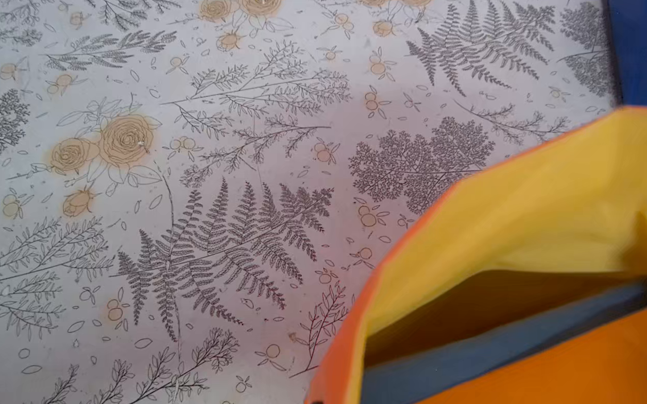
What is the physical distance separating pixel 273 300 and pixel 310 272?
30mm

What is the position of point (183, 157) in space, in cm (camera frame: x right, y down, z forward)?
(-10.4, -3.1, 26.2)

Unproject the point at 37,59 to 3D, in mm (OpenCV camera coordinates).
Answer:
(-230, -107, 290)

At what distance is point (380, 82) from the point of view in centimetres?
29.2

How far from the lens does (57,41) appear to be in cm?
29.6

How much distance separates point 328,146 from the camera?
26.9 cm

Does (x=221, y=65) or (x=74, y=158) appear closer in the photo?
(x=74, y=158)

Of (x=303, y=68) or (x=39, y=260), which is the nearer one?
(x=39, y=260)

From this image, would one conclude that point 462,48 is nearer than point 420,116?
No

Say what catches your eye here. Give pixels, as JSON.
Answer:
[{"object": "gift box", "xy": [490, 357]}]

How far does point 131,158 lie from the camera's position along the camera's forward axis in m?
0.261

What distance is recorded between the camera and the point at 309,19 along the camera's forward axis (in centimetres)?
31.4

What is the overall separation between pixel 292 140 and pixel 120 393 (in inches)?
7.52

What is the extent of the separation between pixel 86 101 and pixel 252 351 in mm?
222

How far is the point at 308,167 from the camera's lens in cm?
26.2

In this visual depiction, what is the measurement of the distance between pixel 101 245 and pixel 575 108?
0.380m

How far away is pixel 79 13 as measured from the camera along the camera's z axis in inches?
12.15

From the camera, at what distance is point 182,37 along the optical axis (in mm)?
302
